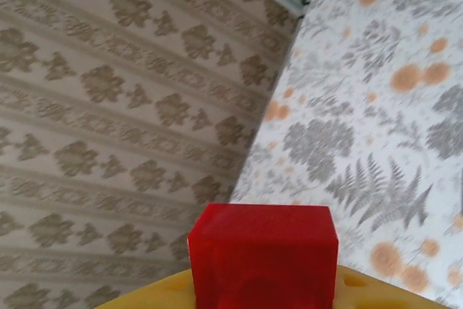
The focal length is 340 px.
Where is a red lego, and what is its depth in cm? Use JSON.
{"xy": [262, 259], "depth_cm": 7.1}
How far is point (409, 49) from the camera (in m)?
0.457
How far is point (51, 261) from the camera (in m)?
0.619
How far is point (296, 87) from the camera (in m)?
0.627
